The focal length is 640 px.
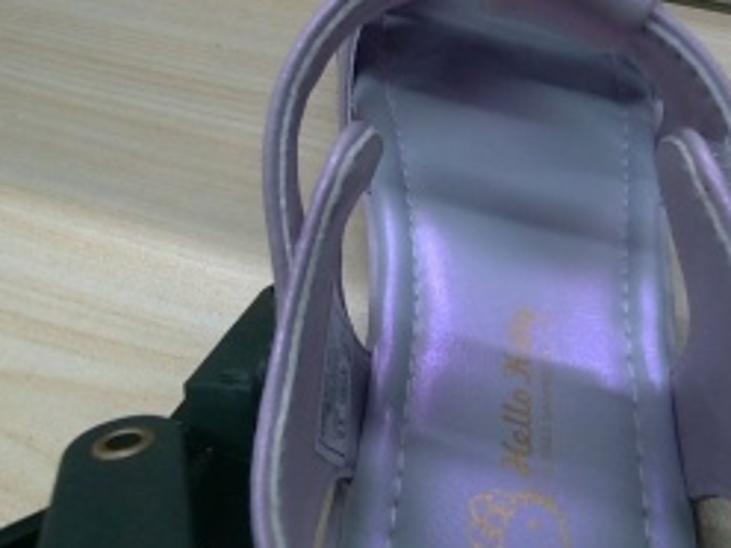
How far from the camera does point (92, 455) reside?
6.5 centimetres

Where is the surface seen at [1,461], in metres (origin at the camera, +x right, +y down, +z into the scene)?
(-0.062, 0.032, 0.120)

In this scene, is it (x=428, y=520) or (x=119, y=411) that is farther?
(x=119, y=411)

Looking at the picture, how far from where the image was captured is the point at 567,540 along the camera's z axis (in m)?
0.079

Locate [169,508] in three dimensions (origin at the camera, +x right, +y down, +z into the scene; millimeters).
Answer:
(-17, 20, 58)

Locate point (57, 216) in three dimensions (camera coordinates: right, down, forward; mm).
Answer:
(-66, -12, 150)

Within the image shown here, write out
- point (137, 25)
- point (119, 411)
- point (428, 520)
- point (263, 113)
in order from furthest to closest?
point (137, 25) > point (263, 113) > point (119, 411) > point (428, 520)

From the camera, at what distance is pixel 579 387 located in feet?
0.297

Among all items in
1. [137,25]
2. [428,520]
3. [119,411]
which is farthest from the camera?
[137,25]

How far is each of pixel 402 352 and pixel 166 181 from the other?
0.080m

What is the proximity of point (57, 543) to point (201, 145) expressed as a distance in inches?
4.50

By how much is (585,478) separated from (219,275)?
83 mm

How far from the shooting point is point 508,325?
3.83 inches

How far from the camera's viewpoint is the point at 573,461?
0.279 feet

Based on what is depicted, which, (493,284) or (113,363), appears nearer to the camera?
(493,284)

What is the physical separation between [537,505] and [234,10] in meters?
0.157

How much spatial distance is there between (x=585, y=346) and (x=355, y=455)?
1.48 inches

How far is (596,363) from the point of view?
0.302 ft

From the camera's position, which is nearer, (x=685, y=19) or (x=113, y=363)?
(x=113, y=363)

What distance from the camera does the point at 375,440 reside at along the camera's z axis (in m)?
0.091

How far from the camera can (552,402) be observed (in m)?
0.090

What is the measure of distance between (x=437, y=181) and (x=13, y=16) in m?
0.144

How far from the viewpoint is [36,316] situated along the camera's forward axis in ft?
0.446
